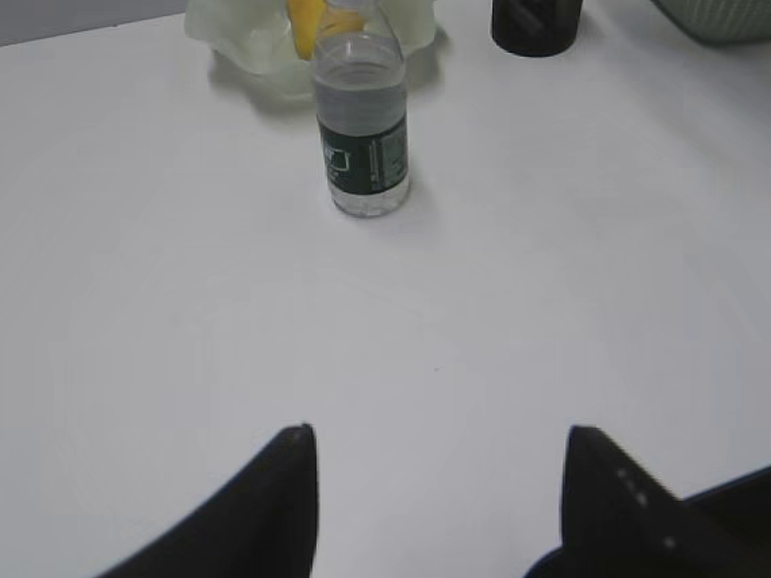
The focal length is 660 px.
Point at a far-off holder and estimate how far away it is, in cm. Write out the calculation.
Location: (534, 22)
Endpoints: (491, 26), (578, 26)
Size in pixels = 578 - 491 = 87 px
True size ≈ 7.5 cm
Distance = focal length * true size / size in pixels = 660 * 7.5 / 87 = 56.9 cm
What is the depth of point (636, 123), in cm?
53.2
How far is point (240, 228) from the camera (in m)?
0.468
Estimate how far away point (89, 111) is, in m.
0.545
